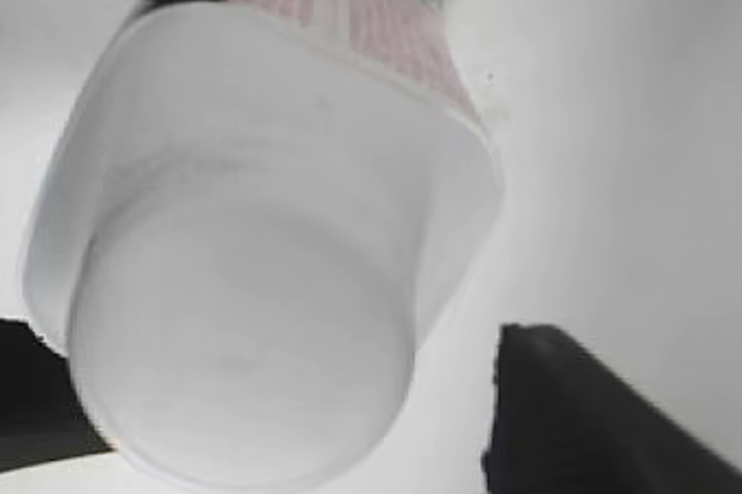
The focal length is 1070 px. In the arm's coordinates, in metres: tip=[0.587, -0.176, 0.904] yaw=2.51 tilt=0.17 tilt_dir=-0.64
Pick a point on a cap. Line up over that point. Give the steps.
Cap: pixel (244, 326)
Spot straight below the gripper: (238, 412)
Offset right in the image ≈ 0.000 m
Offset up in the image ≈ 0.011 m
Image right, in the arm's axes = (cos(yaw), sin(yaw)) = (cos(2.51), sin(2.51)) = (-0.807, 0.590)
Image up, in the arm's axes = (-sin(yaw), cos(yaw)) = (-0.590, -0.807)
Move = offset right × image right + offset up × image up = 0.000 × (-0.807, 0.590) + 0.011 × (-0.590, -0.807) = (-0.006, -0.009) m
Goal = tip + move = (0.587, -0.176) + (-0.006, -0.009) = (0.581, -0.185) m
Length of the move = √((-0.006)² + (-0.009)²) = 0.011 m
Lined up to begin with (within 0.02 m)? 0.011 < 0.02, so yes
